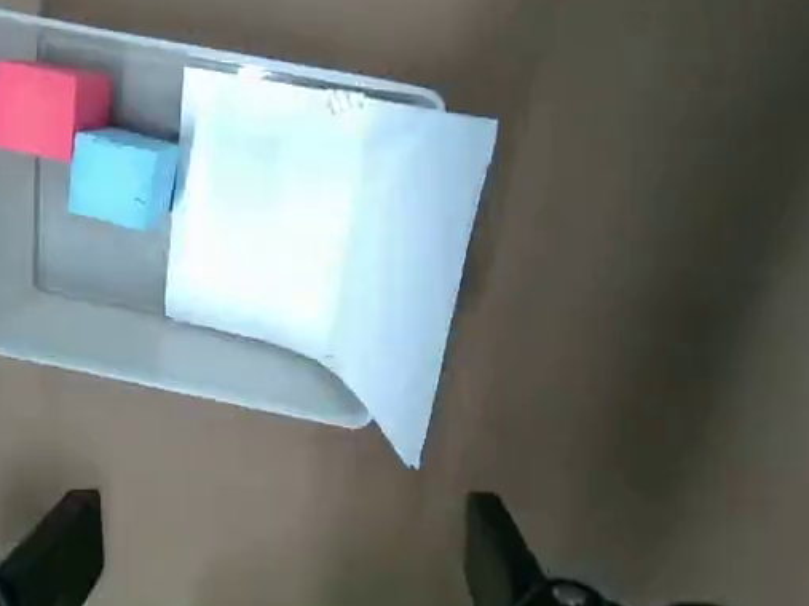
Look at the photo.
Tell me how to nudge the arm so it's aiming right at the paper at (323, 219). (Unit: centimeters) Format: JSON Count right and down as positive.
Answer: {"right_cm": 0.4, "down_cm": -7.2}
Estimate how much forward motion is left before the fingertips draw even with the red block at (42, 101). (Unit: centimeters) Format: JSON
Answer: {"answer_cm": 29.5}
How far does the paper at (323, 219) lie from the point of view of this shot in centimeters? Format: JSON
Answer: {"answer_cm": 50.0}
Test item: indicate whether the red block at (42, 101) is located left or right of the gripper. Format: JSON
Answer: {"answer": "left"}
Lining up with the blue block at (123, 171) — what's the left/right and up/down move for the gripper in centimeters? Format: JSON Use signs: + is right and down.
Answer: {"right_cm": -13.8, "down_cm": -10.6}
Suppose you drive the end effector forward by 50 cm. Would you still come up short of the blue block at (123, 171)? Format: JSON
Answer: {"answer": false}
How big a vertical shift, in the gripper's frame, aims the gripper at the red block at (42, 101) in centimeters? Format: JSON Positive means down.
Answer: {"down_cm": -15.5}
